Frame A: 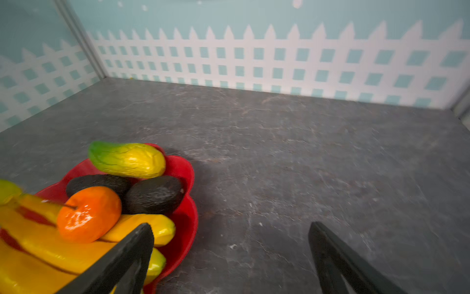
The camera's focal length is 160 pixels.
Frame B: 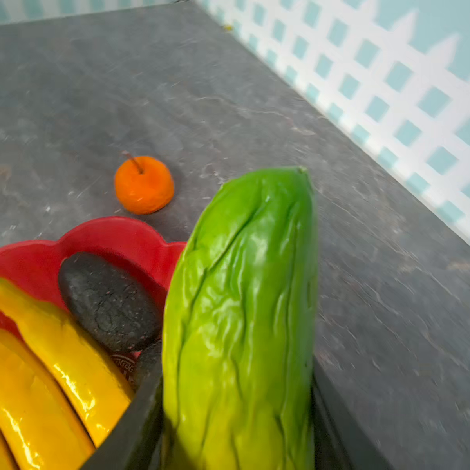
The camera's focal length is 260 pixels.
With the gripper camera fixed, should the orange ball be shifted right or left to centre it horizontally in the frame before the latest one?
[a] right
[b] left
a
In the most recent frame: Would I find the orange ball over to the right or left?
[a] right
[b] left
b
